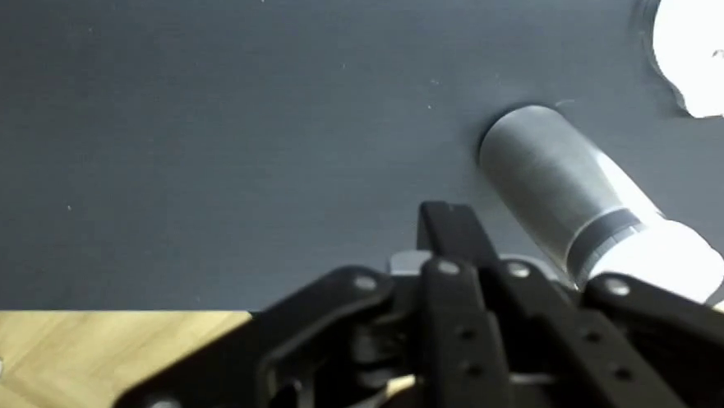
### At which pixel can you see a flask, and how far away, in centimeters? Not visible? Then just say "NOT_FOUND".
(543,167), 49.2cm

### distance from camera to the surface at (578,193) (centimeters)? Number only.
44.7

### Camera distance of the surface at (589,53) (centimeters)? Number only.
56.5

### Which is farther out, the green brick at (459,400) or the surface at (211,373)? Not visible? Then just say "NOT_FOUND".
NOT_FOUND

